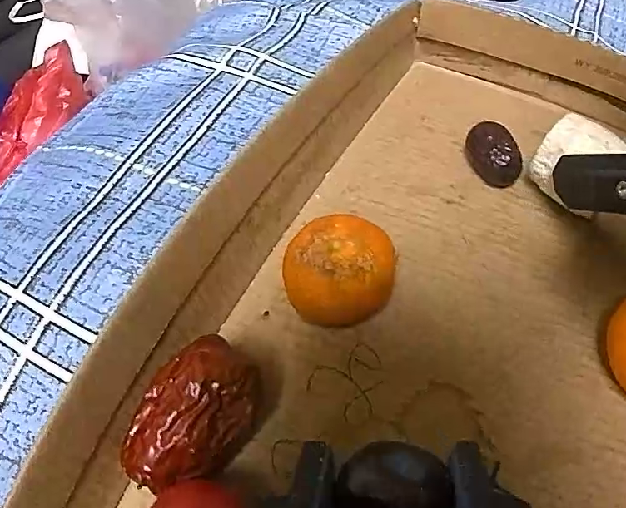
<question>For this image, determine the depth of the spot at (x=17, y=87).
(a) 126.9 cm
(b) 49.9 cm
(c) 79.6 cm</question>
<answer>b</answer>
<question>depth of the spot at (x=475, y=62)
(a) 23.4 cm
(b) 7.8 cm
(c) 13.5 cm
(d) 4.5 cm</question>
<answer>a</answer>
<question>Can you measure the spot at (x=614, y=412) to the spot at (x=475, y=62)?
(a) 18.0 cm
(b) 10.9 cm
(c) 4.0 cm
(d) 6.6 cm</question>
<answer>a</answer>
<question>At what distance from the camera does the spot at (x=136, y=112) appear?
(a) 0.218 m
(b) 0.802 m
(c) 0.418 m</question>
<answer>a</answer>
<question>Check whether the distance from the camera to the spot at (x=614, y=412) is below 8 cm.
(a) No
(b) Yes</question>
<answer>a</answer>
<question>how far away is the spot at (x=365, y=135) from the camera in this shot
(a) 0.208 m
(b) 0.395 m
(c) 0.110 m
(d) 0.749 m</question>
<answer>a</answer>
